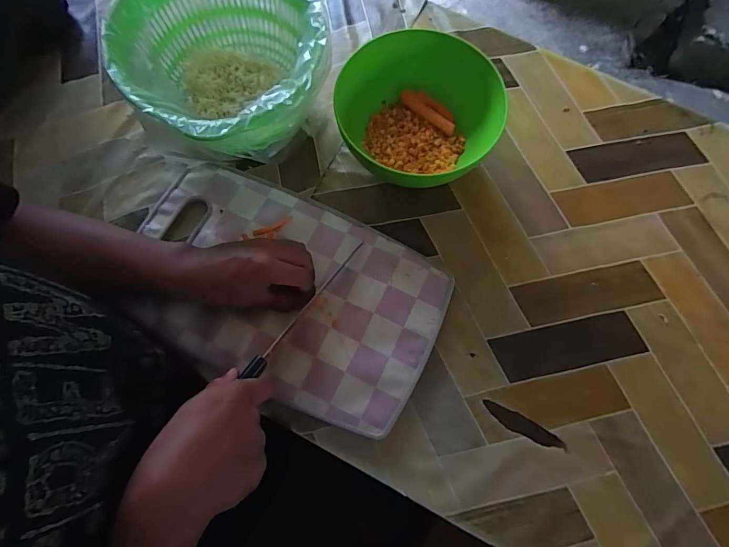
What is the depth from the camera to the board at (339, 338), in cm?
46.6
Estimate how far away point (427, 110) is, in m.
0.507
